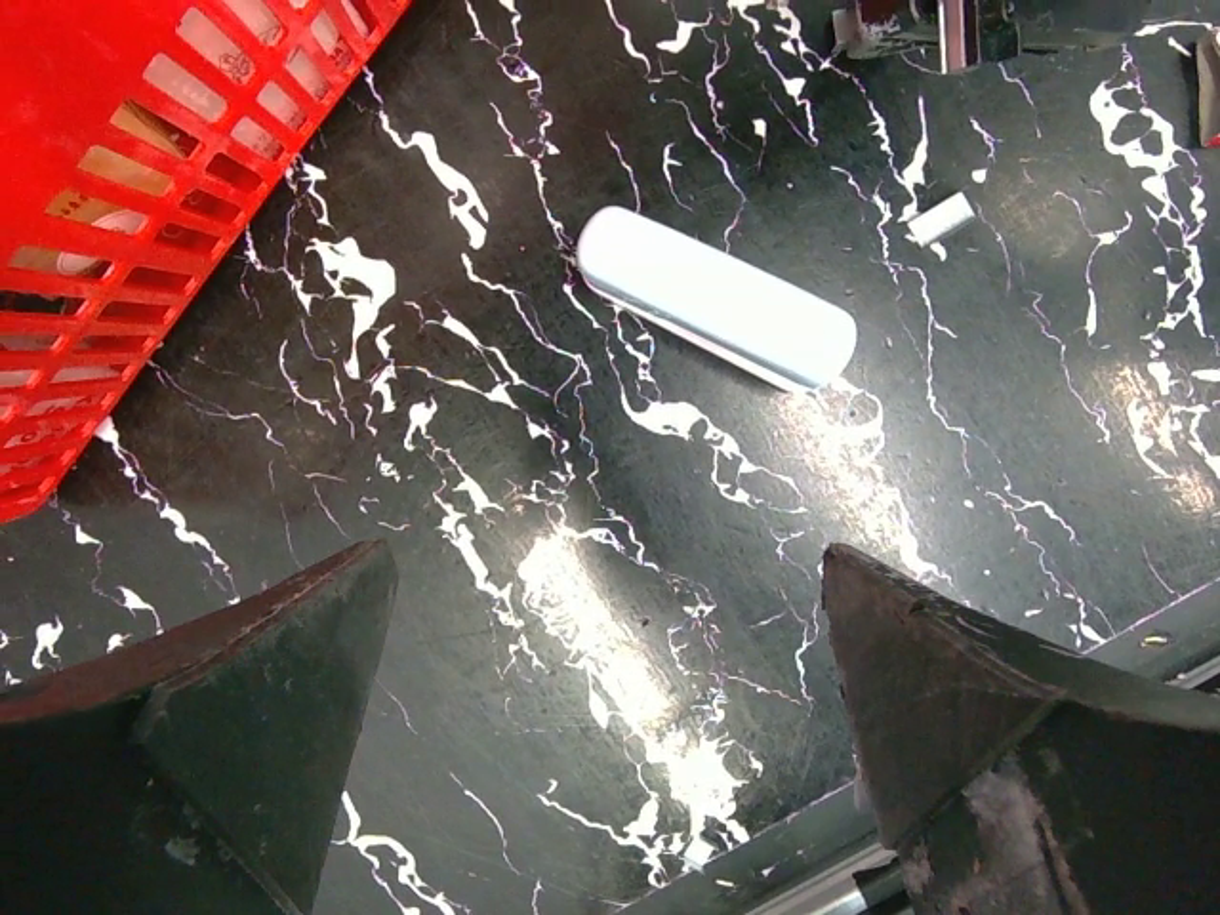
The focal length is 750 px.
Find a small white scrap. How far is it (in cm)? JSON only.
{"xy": [950, 214], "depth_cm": 29.9}
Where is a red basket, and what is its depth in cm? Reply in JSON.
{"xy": [159, 115], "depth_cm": 20.8}
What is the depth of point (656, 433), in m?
0.308
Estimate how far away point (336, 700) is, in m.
0.121
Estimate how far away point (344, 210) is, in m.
0.303
